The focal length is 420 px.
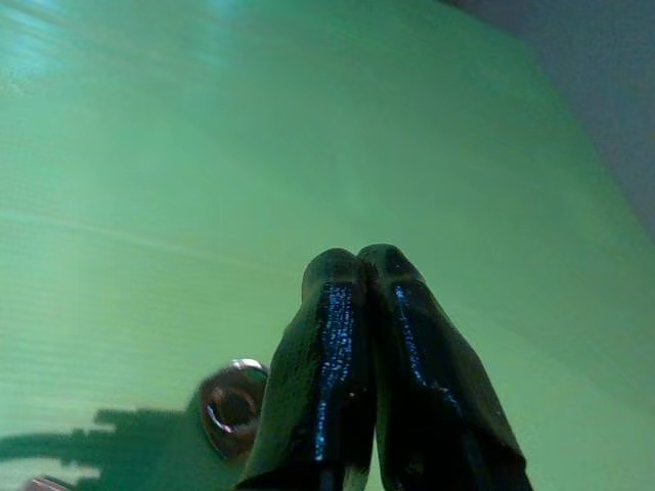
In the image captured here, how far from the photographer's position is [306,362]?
0.055 meters

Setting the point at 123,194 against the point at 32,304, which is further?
the point at 123,194

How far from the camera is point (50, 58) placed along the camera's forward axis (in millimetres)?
189

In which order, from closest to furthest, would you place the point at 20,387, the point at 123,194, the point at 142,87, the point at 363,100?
the point at 20,387, the point at 123,194, the point at 142,87, the point at 363,100

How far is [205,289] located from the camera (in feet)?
0.481

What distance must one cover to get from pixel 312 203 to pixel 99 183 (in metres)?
0.088

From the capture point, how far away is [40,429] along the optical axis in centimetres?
10.5

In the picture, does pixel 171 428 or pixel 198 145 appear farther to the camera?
pixel 198 145

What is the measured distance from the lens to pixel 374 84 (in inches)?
11.56

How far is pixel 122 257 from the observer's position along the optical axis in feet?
0.468

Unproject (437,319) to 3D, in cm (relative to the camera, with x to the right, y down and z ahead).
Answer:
(1.6, 1.2, 6.1)

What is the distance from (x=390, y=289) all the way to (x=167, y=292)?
98mm

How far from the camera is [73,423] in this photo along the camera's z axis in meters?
0.109

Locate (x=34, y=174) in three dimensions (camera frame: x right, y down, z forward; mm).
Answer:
(-106, -23, 149)

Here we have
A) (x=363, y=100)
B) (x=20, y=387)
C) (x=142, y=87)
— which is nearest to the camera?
(x=20, y=387)

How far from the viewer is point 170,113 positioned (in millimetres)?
195

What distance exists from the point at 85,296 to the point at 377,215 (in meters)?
0.130

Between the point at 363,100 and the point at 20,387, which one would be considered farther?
the point at 363,100

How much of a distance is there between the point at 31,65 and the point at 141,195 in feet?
0.281

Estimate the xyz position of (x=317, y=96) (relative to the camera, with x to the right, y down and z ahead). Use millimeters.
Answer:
(-5, -87, 253)

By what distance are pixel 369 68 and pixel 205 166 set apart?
18.0 centimetres

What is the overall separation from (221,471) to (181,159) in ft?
0.406

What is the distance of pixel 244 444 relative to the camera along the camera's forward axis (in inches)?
4.59
